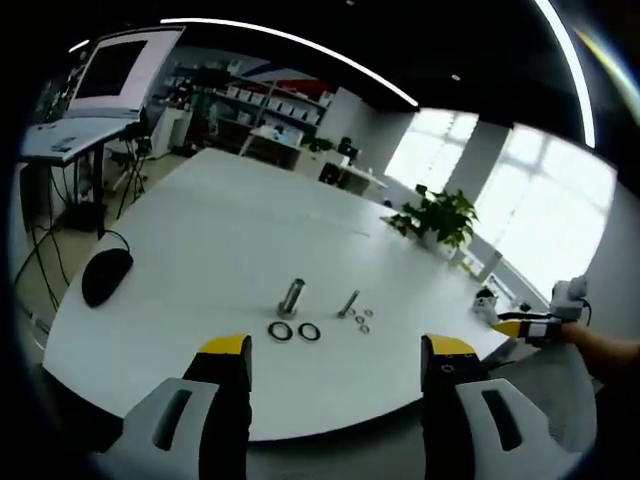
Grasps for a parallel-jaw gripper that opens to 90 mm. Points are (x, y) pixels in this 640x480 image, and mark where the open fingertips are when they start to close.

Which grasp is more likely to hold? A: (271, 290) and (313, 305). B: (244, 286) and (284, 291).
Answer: A

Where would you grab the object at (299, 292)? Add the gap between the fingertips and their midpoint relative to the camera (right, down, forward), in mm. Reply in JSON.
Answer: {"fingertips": [[273, 291], [311, 303]], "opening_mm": 58, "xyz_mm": [-54, 75, 292]}

